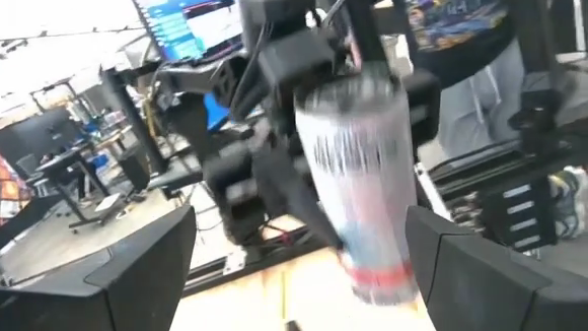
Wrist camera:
Should the hand be moved left or right to match up with the can at <360, 182>? Return JSON.
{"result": "right"}
Quick check: fingertips to the can at <360, 182>, along the approach axis, how far? Give it in m. Return JSON.
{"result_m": 0.051}
